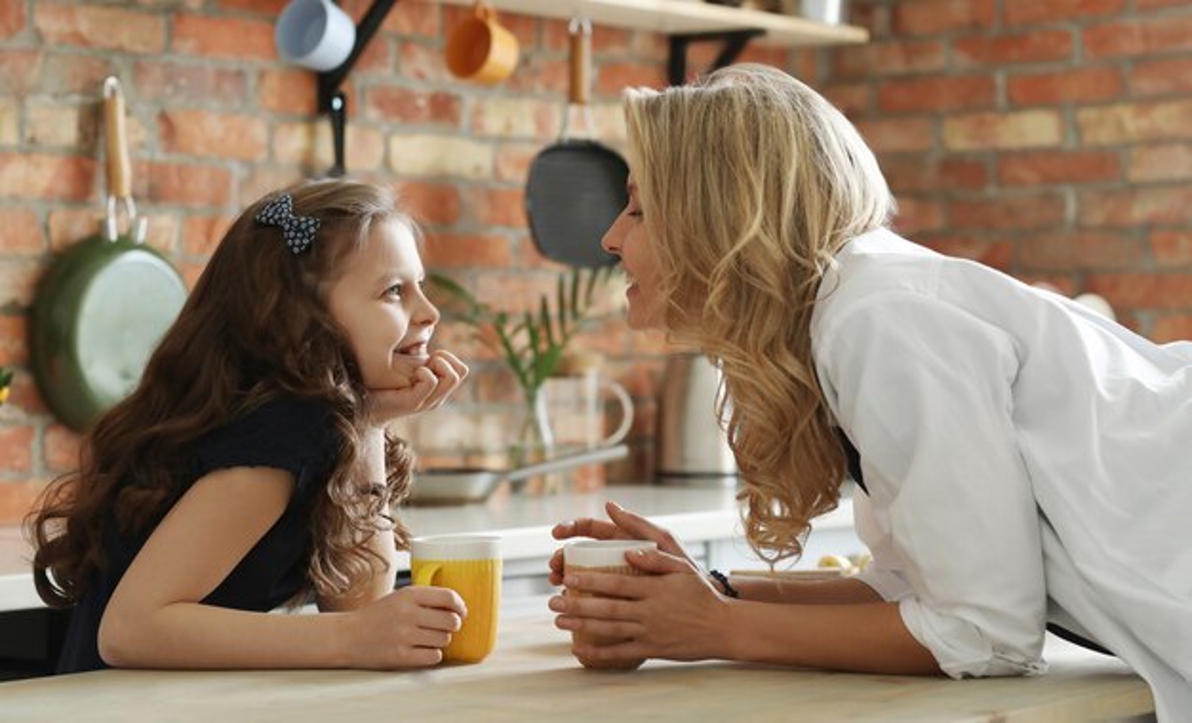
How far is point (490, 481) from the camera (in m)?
3.180
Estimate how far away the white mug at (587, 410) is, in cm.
361.1
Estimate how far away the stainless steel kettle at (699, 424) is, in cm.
367.2
